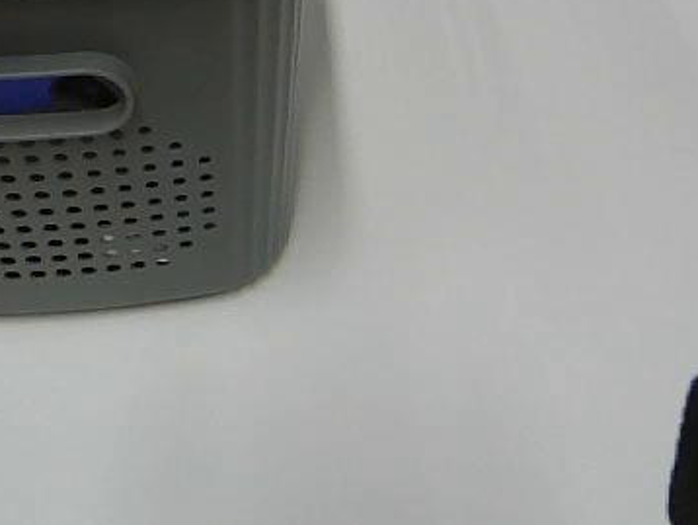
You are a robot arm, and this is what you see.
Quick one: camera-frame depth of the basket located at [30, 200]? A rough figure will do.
Close to 36 centimetres.
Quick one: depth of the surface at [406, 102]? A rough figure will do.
Close to 53 centimetres.
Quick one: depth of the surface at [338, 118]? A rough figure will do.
Close to 52 centimetres.
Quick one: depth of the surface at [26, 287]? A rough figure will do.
Close to 41 centimetres.
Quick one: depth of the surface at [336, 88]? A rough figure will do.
Close to 53 centimetres.
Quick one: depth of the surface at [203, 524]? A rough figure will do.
Close to 38 centimetres.
